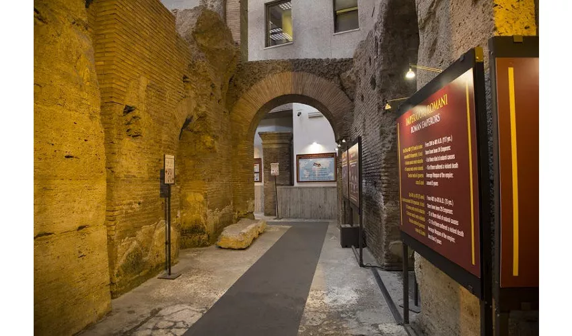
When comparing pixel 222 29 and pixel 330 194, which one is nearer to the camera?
pixel 222 29

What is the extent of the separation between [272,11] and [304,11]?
194cm

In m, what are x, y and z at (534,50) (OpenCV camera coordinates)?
(1.11, -0.53, 1.38)

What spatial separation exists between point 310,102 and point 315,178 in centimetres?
388

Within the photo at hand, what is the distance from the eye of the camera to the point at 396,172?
513cm

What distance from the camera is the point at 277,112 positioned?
14.8 m

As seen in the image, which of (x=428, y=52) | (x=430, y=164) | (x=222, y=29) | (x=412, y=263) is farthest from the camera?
(x=222, y=29)

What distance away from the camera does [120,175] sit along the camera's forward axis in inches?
166

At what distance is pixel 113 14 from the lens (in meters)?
4.20

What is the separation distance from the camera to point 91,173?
342cm

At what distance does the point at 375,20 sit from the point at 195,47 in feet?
12.6

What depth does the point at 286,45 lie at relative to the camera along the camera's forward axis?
1473 cm

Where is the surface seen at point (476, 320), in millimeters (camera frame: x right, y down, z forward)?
(1189, 950, 1930)

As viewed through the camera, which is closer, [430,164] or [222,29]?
[430,164]

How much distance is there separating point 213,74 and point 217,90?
0.47 metres

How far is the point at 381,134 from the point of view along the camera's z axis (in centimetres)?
539

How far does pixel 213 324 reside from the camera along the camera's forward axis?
130 inches

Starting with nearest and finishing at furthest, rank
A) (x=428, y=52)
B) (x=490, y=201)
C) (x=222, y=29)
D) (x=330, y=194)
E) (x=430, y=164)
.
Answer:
(x=490, y=201) → (x=430, y=164) → (x=428, y=52) → (x=222, y=29) → (x=330, y=194)

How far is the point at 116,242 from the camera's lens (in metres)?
4.15

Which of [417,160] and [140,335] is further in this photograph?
[140,335]

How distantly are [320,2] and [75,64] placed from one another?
42.5ft

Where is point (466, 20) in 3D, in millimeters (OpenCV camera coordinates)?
(1258, -1033, 2164)

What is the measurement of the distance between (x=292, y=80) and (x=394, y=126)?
4740 mm
